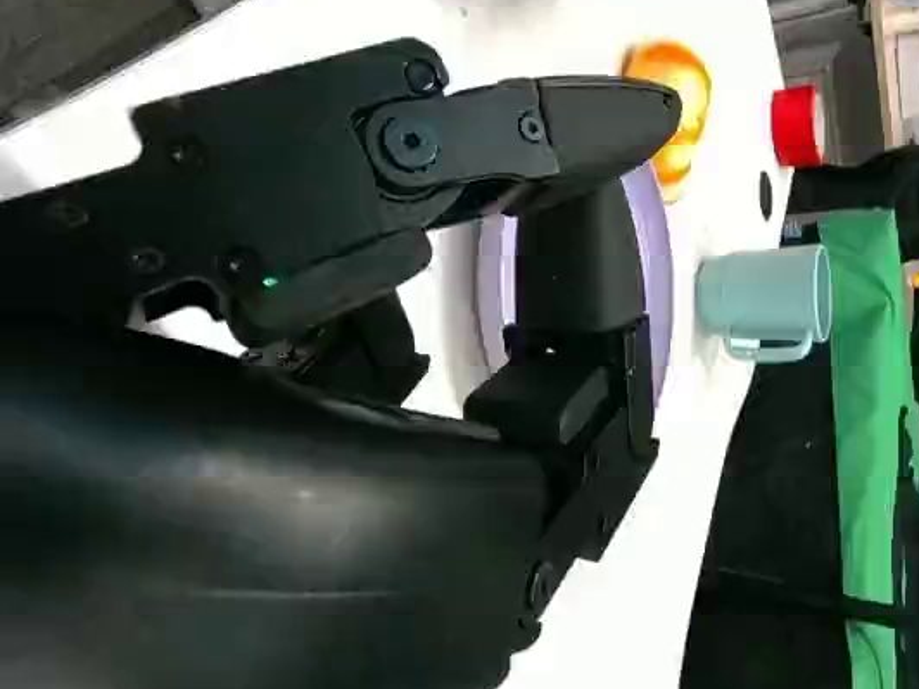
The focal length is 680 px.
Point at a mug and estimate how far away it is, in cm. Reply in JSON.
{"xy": [757, 294], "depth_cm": 52.8}
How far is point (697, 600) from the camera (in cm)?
83.8
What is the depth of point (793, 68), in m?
1.961
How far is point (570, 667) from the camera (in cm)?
37.0
